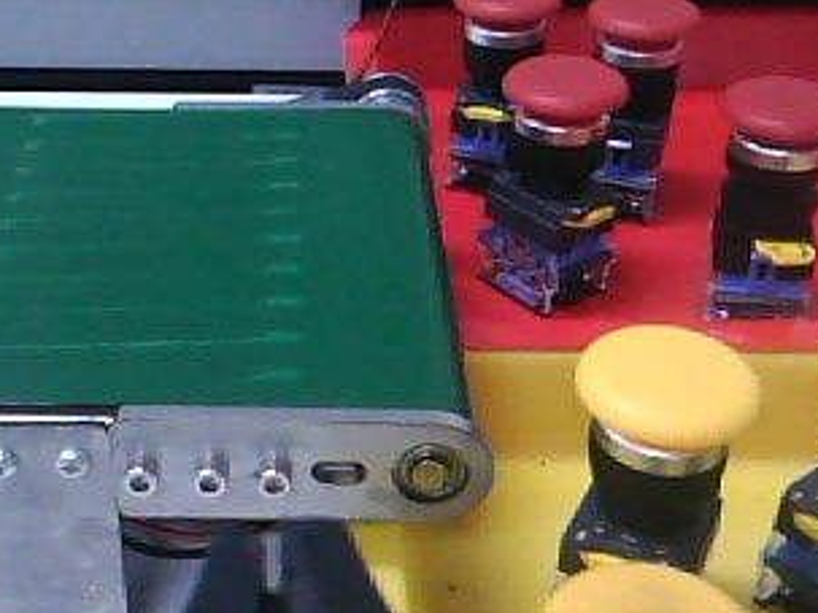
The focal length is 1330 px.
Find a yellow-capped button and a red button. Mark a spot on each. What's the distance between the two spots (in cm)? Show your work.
Yellow-capped button: pixel (668, 387), depth ≈ 28.0 cm
Red button: pixel (789, 112), depth ≈ 39.4 cm
Offset across the image ≈ 9.9 cm
Depth offset = 39.4 − 28.0 = 11.4 cm
Distance = √(offset across the image² + depth offset²) = √(9.9² + 11.4²) = 15.1 cm
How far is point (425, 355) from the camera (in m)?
0.303
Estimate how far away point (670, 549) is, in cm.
29.1
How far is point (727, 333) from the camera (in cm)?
38.0
